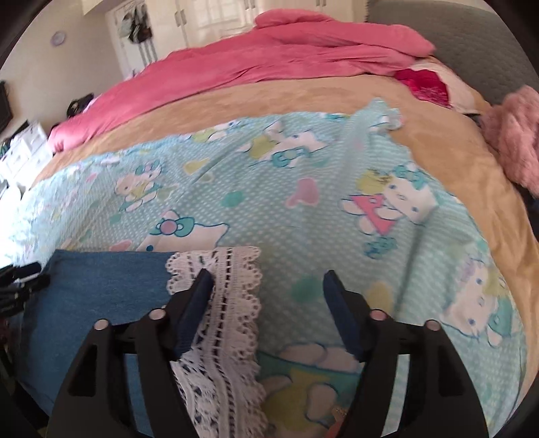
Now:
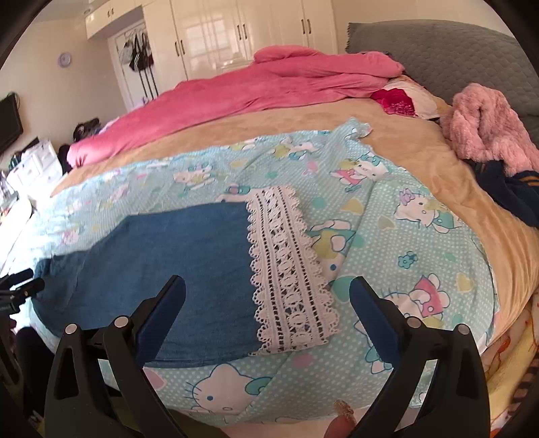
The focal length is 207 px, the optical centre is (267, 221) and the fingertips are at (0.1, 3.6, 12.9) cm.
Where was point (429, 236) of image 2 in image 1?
[477, 355]
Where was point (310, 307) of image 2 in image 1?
out of view
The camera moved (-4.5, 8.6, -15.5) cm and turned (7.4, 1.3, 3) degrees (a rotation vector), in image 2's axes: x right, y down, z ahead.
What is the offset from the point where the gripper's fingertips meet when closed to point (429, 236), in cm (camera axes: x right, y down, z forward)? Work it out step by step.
Match in image 1: (477, 355)
Lens distortion: too large to triangulate
Estimated depth ~ 21.0 cm
Right of the camera ~ 21.2 cm
Down from the camera ~ 2.0 cm
From the fingertips = (right, down, depth) - fingertips = (21.2, 2.0, 21.0) - (0.1, 3.6, 12.9) = (21.1, -1.6, 8.1) cm
Would the fingertips close on that exact spot? no
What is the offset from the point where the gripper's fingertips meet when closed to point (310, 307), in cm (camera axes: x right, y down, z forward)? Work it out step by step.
Match in image 1: out of view, so can't triangulate
Estimated depth ~ 16.4 cm
Right of the camera ~ 3.7 cm
Down from the camera ~ 7.3 cm
From the fingertips = (right, down, depth) - fingertips = (3.7, 7.3, 16.4) - (0.1, 3.6, 12.9) = (3.6, 3.7, 3.5) cm
Would the fingertips close on that exact spot? no
